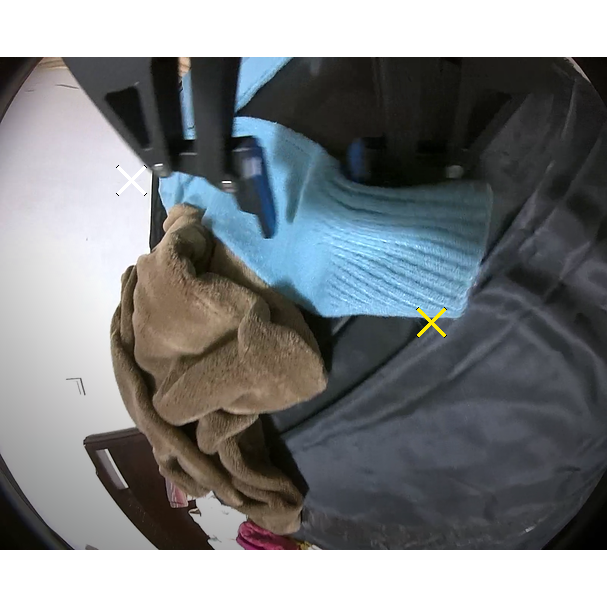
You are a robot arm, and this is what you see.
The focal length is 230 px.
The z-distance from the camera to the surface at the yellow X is 4.3 inches.
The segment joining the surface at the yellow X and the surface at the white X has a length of 48.0 inches.
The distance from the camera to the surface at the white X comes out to 30.3 inches.
